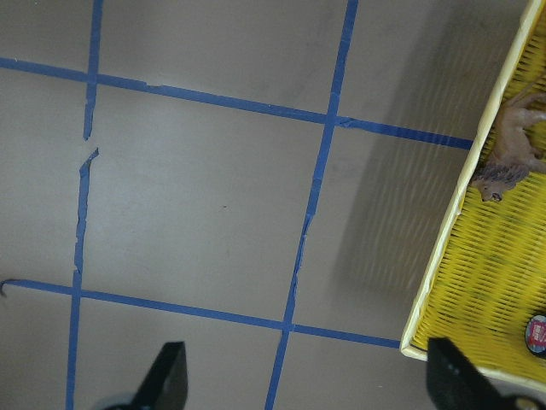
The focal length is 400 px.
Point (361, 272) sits 0.444 meters from the camera.
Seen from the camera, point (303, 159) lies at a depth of 0.416 meters.
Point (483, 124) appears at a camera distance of 0.342 meters.
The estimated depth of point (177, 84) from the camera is 0.400 meters.
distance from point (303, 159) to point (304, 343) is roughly 0.216 meters
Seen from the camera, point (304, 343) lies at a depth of 0.465 meters.
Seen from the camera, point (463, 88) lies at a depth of 0.398 meters.
